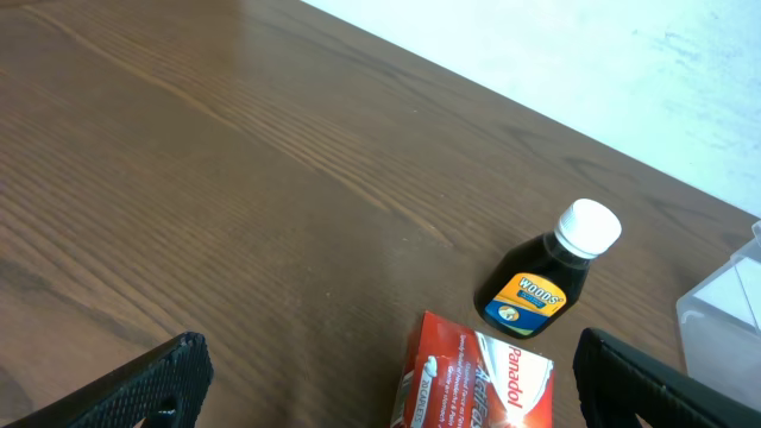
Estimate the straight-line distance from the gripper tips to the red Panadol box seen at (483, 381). about 14.5 cm
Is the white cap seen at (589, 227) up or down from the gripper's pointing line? down
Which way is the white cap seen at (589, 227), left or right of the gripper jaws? right
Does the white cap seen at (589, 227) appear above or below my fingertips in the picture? above
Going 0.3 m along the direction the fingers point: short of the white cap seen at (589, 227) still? no
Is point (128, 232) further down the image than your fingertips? no
